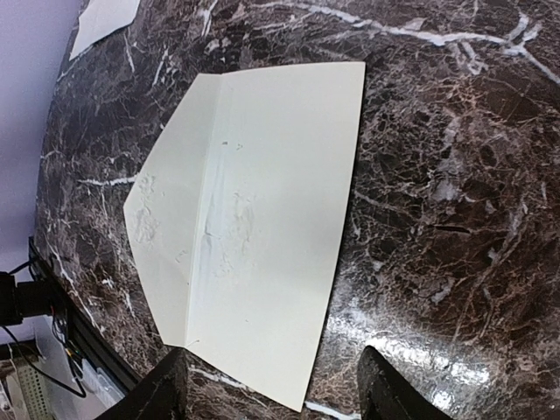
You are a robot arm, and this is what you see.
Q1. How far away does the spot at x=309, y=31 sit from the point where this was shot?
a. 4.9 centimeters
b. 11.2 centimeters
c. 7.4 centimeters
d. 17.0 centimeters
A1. d

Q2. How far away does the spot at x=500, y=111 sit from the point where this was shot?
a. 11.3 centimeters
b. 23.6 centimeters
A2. a

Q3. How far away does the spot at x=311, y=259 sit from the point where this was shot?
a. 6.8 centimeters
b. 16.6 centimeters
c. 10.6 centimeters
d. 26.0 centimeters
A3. b

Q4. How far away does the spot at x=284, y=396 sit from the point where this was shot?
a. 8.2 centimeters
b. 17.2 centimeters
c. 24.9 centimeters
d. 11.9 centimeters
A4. b

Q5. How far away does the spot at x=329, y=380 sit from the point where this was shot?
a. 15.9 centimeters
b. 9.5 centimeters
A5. a

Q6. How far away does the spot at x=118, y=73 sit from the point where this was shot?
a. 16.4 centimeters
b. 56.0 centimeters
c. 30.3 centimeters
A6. c

